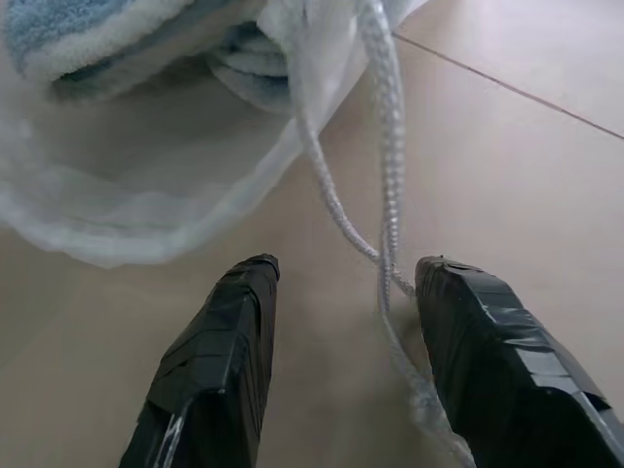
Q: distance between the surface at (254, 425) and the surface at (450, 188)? The vector from the surface at (254, 425) to the surface at (450, 188) has a length of 9.7 cm.
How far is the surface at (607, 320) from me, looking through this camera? The image puts the surface at (607, 320) at a depth of 10.3 cm.
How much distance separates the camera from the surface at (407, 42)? Seen from the camera, the surface at (407, 42) lies at a depth of 17.9 cm.
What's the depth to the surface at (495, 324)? The scene depth at the surface at (495, 324) is 6.3 cm.
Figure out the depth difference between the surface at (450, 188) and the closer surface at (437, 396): Taking the surface at (437, 396) as the reference, the surface at (450, 188) is farther away by 4.8 cm.
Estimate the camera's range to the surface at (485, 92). Looking through the camera, the surface at (485, 92) is about 16.4 cm away.
